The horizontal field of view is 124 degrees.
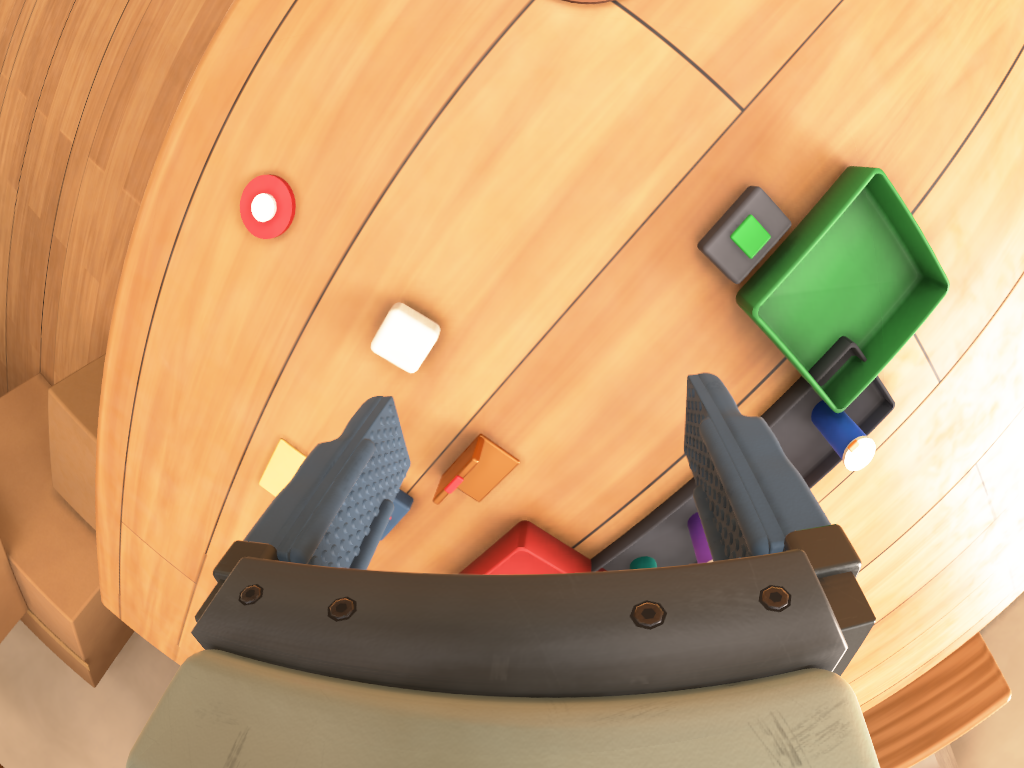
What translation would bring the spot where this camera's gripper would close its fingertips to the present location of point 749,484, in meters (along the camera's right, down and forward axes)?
(0.041, 0.008, -0.064)

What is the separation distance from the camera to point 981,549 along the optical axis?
0.358 m

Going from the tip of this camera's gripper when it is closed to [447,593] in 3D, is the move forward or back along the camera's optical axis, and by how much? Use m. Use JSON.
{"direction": "back", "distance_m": 0.090}

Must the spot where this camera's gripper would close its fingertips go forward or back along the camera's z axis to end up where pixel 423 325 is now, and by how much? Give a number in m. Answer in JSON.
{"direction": "forward", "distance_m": 0.142}

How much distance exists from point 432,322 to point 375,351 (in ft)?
0.138

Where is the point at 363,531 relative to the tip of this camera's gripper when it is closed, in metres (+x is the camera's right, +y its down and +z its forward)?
(-0.050, 0.028, -0.030)

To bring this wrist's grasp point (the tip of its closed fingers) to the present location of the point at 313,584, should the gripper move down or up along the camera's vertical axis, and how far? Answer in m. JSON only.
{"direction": "down", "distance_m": 0.019}

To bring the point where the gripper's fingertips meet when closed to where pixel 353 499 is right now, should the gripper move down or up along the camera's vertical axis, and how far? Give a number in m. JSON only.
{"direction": "down", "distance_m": 0.018}

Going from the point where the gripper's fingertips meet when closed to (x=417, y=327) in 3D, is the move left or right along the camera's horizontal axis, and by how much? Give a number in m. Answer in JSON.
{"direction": "left", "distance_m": 0.069}

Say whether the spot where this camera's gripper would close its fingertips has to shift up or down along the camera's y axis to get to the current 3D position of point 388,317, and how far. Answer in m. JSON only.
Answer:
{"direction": "up", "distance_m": 0.055}

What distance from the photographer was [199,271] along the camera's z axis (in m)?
0.311

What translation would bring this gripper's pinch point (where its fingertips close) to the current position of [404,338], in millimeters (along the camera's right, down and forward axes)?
(-78, -42, 143)

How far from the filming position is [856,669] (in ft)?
1.525

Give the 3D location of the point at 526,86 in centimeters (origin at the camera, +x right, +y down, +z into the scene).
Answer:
(0.9, -17.5, 24.1)

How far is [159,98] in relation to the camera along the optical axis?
2.956 feet

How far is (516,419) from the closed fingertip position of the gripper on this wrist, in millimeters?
185

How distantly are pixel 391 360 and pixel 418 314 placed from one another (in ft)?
0.115

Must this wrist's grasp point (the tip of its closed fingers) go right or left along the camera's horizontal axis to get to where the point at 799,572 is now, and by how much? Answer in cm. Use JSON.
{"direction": "right", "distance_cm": 3.2}

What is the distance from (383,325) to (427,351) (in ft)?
0.109

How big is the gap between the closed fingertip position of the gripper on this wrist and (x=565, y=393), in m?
0.174
